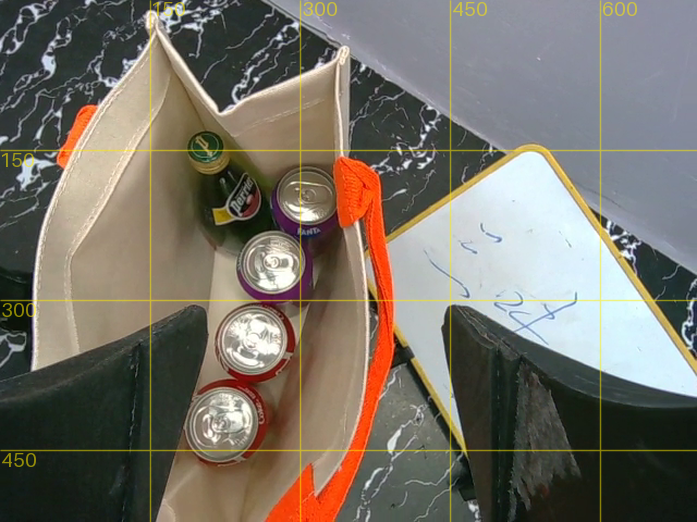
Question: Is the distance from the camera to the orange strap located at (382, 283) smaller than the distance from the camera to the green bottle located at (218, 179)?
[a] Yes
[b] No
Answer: a

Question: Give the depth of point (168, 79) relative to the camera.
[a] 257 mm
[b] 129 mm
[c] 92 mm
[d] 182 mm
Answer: a

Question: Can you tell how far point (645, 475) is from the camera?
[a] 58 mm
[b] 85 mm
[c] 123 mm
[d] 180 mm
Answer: a

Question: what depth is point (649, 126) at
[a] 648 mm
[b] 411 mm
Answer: b

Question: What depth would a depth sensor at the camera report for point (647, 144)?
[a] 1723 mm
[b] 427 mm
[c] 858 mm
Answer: b

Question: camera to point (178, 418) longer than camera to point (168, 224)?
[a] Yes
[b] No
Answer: b

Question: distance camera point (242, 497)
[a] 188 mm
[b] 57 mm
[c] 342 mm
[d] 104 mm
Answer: c

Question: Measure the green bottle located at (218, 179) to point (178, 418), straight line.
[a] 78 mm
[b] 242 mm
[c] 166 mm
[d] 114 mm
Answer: b

